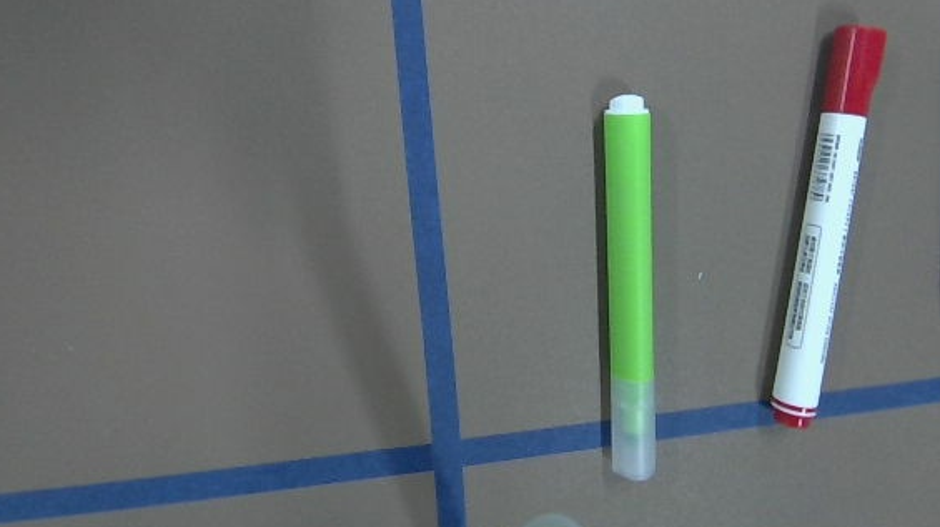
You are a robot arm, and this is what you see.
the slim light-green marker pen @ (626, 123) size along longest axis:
13 cm
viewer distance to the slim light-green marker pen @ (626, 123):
26 cm
